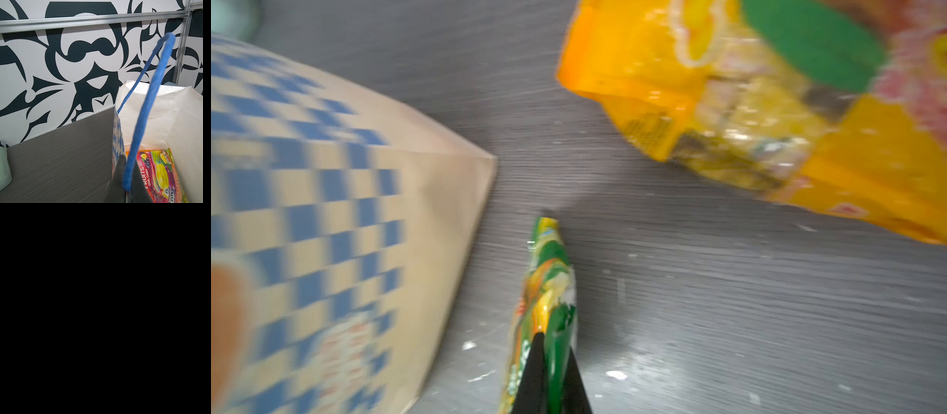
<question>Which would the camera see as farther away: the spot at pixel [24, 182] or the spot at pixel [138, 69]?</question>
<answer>spot at pixel [138, 69]</answer>
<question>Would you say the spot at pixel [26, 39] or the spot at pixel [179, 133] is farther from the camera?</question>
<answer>spot at pixel [26, 39]</answer>
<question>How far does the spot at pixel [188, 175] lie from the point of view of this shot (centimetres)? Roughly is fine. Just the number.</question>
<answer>24</answer>
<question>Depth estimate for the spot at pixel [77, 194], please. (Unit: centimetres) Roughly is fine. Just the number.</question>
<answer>36</answer>
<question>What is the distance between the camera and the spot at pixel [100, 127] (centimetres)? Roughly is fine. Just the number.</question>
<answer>55</answer>
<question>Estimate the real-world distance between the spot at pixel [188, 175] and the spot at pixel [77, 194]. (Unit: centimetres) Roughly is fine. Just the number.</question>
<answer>31</answer>
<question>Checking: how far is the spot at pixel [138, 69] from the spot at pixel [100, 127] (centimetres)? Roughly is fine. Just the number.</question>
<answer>39</answer>
